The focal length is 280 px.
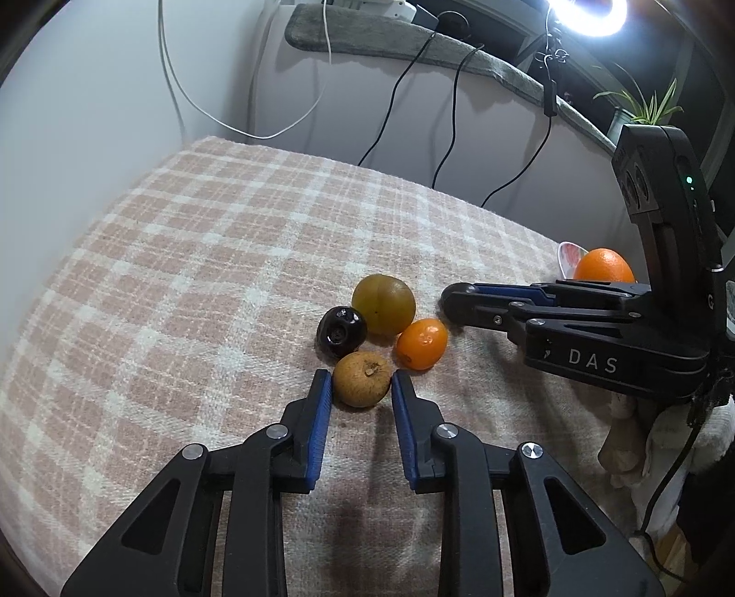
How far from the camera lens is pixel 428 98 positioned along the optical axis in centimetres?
34.1

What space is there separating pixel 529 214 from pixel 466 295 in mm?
460

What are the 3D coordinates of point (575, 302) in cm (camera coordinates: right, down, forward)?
(12.8, -0.1, 13.4)

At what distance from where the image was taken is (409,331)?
139 mm

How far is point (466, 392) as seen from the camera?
0.464 feet

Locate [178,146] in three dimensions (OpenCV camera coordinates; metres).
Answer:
(-0.207, -0.180, 0.232)

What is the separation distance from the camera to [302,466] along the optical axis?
2.72 inches

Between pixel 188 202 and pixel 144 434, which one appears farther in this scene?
pixel 188 202

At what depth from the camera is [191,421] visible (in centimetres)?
9.6

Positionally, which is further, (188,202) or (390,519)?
(188,202)

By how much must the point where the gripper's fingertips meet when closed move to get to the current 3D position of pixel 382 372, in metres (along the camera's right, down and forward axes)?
(0.009, -0.006, -0.012)

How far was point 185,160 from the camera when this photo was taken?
0.211 metres

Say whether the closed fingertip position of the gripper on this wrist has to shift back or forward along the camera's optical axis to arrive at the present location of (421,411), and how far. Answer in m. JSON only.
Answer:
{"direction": "back", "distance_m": 0.040}

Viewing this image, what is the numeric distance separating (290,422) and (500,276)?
203 mm

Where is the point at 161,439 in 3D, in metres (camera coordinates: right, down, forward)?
(-0.084, 0.056, 0.086)

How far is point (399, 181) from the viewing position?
268mm

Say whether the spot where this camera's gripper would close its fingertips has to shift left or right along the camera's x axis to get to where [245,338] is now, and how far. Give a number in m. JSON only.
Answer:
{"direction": "left", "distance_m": 0.056}

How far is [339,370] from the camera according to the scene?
0.117 metres

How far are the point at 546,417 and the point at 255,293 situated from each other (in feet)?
0.628

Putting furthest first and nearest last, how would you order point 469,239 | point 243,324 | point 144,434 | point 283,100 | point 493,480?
point 283,100 → point 469,239 → point 243,324 → point 144,434 → point 493,480

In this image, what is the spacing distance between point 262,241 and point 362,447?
135 mm

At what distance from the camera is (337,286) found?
6.46 inches

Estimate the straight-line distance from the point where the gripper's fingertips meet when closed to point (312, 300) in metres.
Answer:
0.052

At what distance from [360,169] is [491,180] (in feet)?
0.998

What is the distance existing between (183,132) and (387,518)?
382 mm

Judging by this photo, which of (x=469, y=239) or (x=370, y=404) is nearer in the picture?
(x=370, y=404)

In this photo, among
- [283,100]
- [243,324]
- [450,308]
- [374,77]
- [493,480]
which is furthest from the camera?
[283,100]
